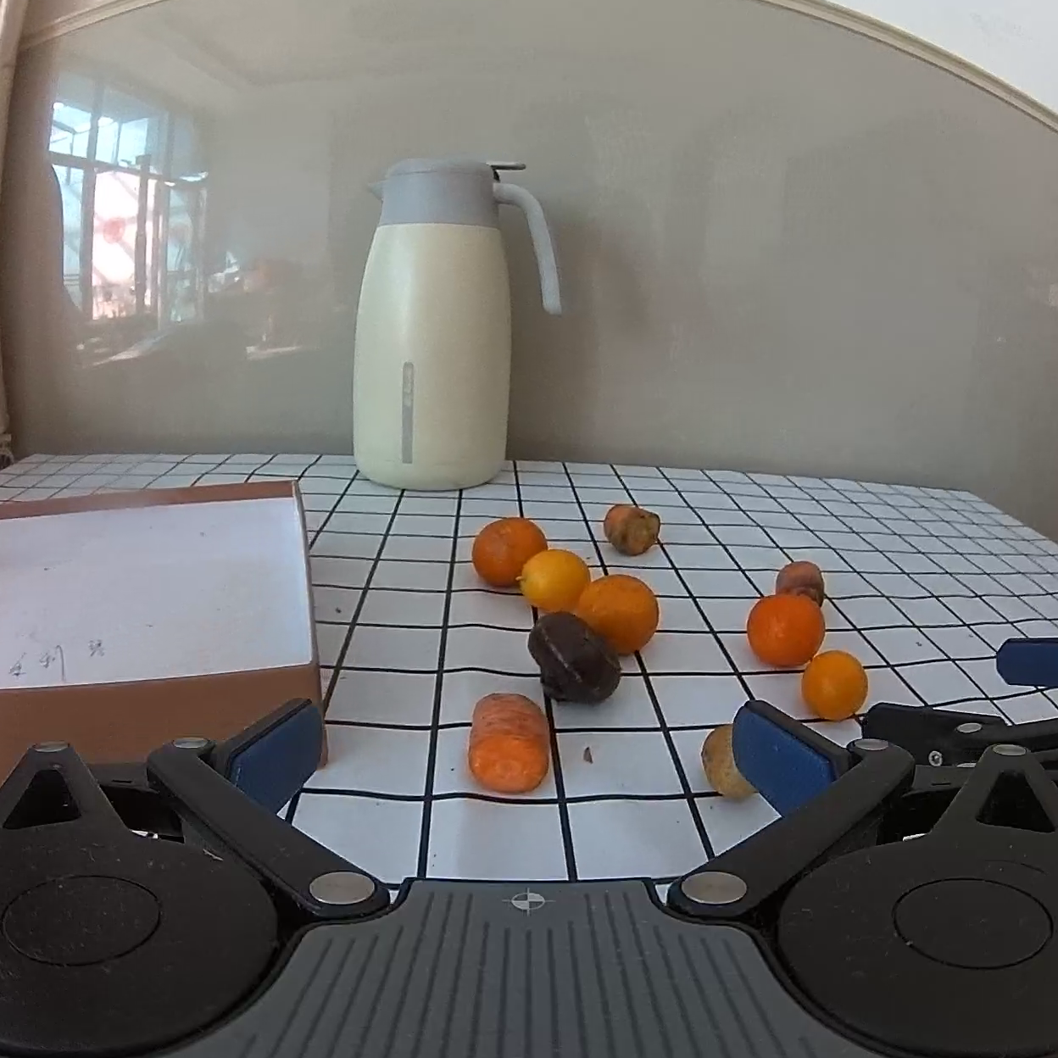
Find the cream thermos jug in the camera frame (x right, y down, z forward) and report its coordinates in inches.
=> -2.9, -6.8, 18.0
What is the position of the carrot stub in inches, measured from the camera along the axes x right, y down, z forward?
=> -0.3, 2.4, 8.2
